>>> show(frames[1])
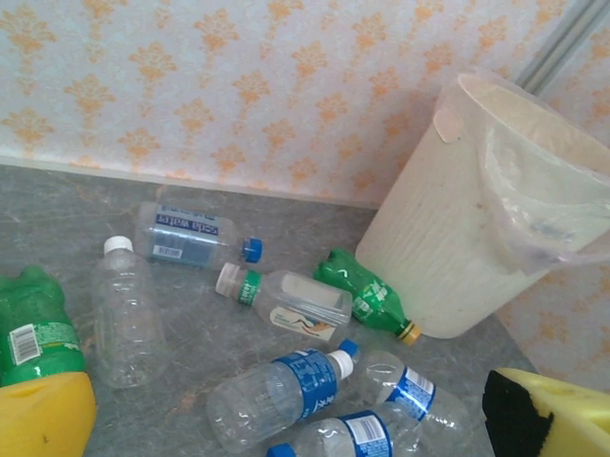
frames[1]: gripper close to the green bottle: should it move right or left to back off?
right

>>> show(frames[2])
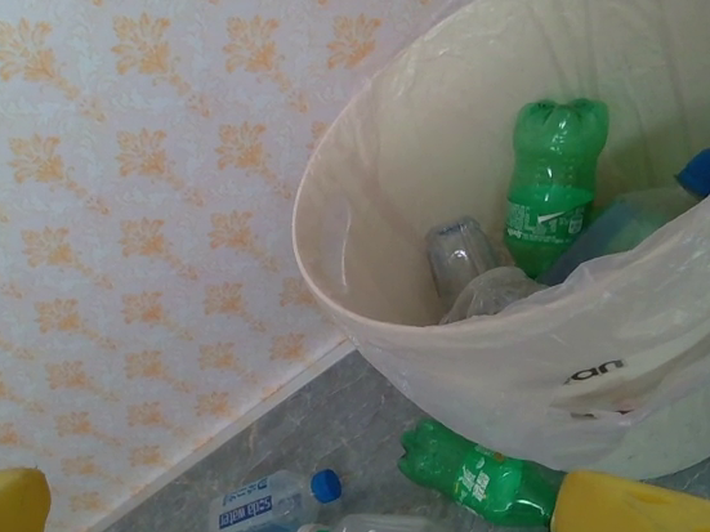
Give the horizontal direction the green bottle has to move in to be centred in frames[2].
left

